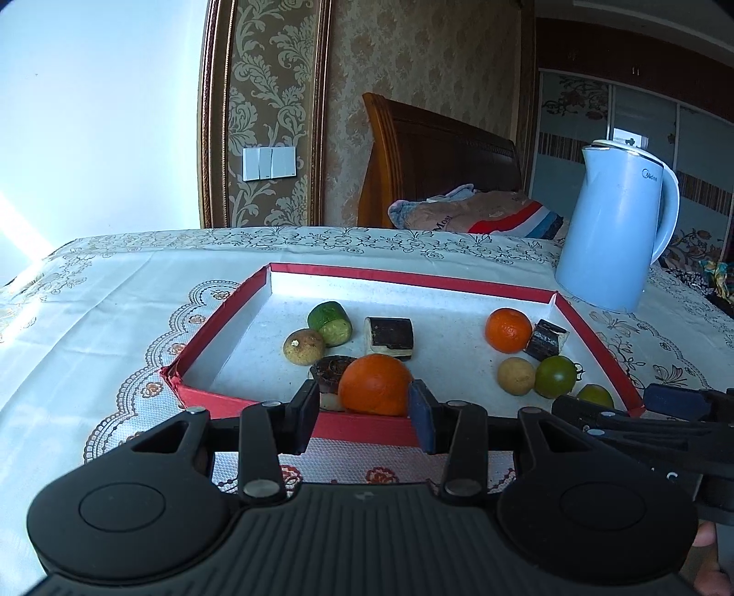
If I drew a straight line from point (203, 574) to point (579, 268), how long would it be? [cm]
roughly 51.4 centimeters

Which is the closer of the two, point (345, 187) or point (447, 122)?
point (345, 187)

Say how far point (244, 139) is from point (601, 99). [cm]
roughly 355.0 centimeters

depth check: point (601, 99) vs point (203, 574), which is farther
point (601, 99)

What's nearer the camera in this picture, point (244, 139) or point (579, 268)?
point (579, 268)

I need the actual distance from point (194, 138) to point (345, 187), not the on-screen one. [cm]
roughly 61.5 centimeters

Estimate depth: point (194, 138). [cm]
roughly 68.3 centimeters

